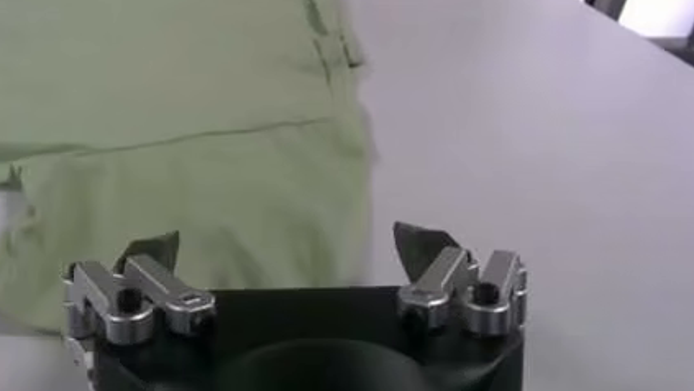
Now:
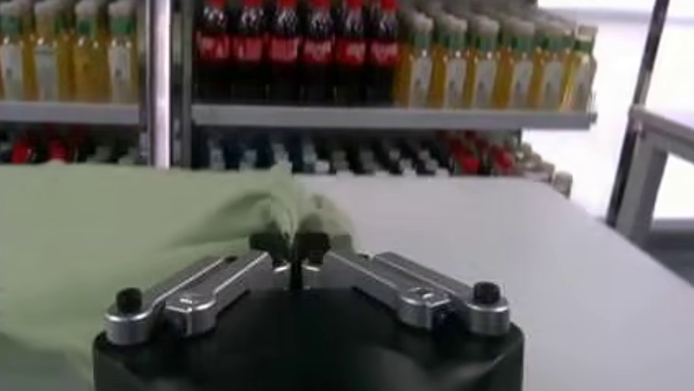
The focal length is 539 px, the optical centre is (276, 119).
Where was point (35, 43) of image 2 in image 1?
out of view
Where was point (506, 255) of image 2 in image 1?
[481, 19]
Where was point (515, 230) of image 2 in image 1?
[491, 2]
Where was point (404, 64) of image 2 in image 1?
out of view
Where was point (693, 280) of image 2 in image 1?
hidden
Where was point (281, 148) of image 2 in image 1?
out of view
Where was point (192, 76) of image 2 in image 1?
out of view
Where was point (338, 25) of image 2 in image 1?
out of view
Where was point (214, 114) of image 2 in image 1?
out of view
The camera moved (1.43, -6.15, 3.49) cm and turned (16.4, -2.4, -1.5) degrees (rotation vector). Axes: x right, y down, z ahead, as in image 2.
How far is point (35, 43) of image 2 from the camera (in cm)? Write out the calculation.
In image 1: out of view, so can't triangulate
Estimated depth ≈ 107.5 cm
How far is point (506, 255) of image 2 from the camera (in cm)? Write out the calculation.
In image 1: (481, 19)
Lens distortion: small
With the camera's turn undone = (481, 19) rotated by (-16.4, 2.4, 1.5) degrees = (506, 180)
Disparity in y = 180 − 255 = -75 px
Pixels from centre = 180 − 119 = 61 px
Depth = (focal length × move down − pixels from centre × move ahead) ÷ disparity = (539 × (-6.15) − 61 × 3.49) ÷ (-75) = (-3314.85 − 212.89) ÷ (-75) = -3527.74 ÷ (-75) = 47.0 cm
